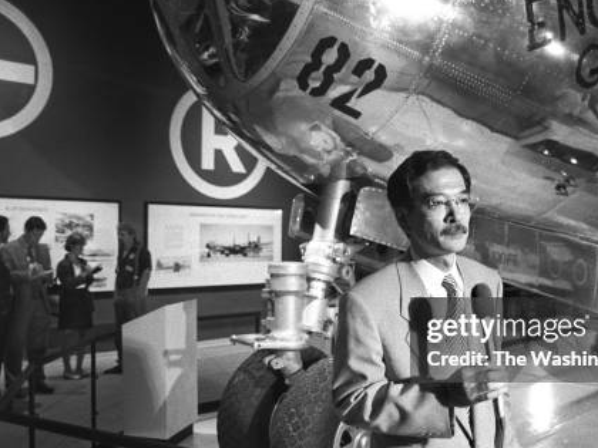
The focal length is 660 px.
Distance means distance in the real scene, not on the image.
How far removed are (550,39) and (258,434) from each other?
7.06 feet

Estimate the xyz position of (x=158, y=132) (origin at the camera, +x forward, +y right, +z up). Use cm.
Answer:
(733, -152, 99)

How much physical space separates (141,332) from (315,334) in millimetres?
1358

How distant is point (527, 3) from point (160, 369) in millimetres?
2749

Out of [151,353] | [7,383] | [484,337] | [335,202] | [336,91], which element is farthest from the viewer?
[7,383]

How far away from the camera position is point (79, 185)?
668cm

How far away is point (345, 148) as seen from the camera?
2.57m

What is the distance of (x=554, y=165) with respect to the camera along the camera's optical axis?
2.68m

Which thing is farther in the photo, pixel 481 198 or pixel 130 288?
pixel 130 288

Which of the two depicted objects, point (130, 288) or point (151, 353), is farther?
point (130, 288)

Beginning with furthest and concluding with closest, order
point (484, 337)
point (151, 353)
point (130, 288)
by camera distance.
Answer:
1. point (130, 288)
2. point (151, 353)
3. point (484, 337)

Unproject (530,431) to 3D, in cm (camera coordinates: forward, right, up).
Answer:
(402, 144, -130)

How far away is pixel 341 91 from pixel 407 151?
1.20 feet

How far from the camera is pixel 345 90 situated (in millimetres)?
2362

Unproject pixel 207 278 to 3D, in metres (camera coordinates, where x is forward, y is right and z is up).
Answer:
(7.66, -1.05, -0.62)

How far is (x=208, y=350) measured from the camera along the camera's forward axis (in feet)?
23.8

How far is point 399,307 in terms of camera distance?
3.87 feet

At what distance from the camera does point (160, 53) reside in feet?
24.3

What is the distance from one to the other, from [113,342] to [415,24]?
18.6 feet

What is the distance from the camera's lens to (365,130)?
247 cm

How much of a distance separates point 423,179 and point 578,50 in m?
1.57

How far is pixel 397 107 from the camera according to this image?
2392 mm

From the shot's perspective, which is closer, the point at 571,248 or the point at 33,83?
the point at 571,248
